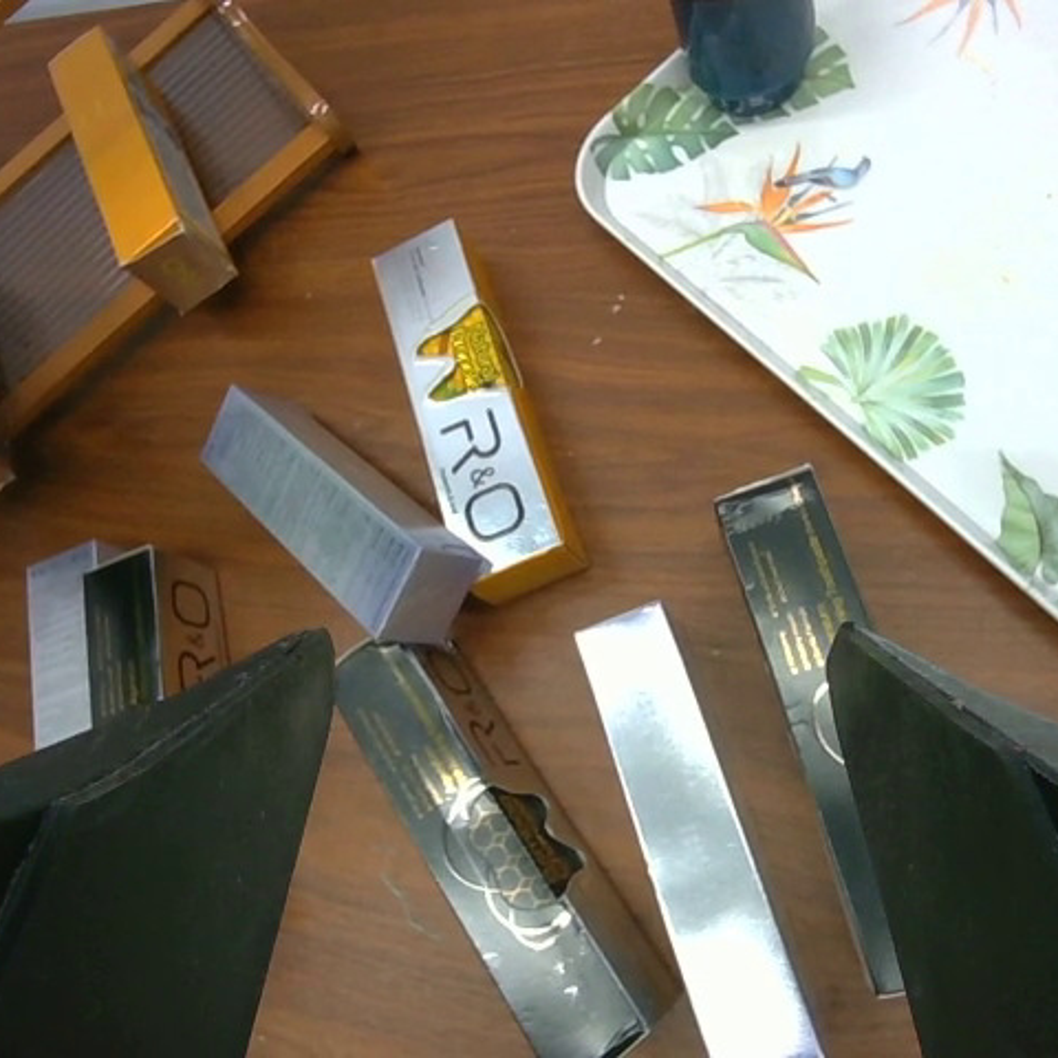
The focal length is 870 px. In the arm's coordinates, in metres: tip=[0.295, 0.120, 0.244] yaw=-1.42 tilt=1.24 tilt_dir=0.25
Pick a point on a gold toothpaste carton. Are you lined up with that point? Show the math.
Gold toothpaste carton: at (488, 452)
Going straight down, the gripper lands at: (726, 759)
Gap right in the picture ≈ -0.098 m
Gap up in the picture ≈ 0.135 m
Picture right, in the arm's axes = (cos(yaw), sin(yaw)) = (cos(-1.42), sin(-1.42)) = (0.150, -0.989)
Picture up, in the arm's axes = (-sin(yaw), cos(yaw)) = (0.989, 0.150)
Move = gap right × picture right + gap up × picture up = -0.098 × (0.150, -0.989) + 0.135 × (0.989, 0.150) = (0.119, 0.117) m
New position = tip + move = (0.295, 0.120) + (0.119, 0.117) = (0.414, 0.237) m
Distance to move = √(0.119² + 0.117²) = 0.167 m
Lined up (within 0.02 m)? 0.167 ≥ 0.02, so no
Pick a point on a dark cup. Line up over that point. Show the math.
Dark cup: at (748, 45)
Going straight down, the gripper lands at: (726, 759)
Gap right in the picture ≈ 0.031 m
Gap up in the picture ≈ 0.319 m
Picture right, in the arm's axes = (cos(yaw), sin(yaw)) = (cos(-1.42), sin(-1.42)) = (0.150, -0.989)
Picture up, in the arm's axes = (-sin(yaw), cos(yaw)) = (0.989, 0.150)
Move = gap right × picture right + gap up × picture up = 0.031 × (0.150, -0.989) + 0.319 × (0.989, 0.150) = (0.320, 0.017) m
New position = tip + move = (0.295, 0.120) + (0.320, 0.017) = (0.615, 0.137) m
Distance to move = √(0.320² + 0.017²) = 0.320 m
Already lined up (within 0.02 m)? 0.320 ≥ 0.02, so no
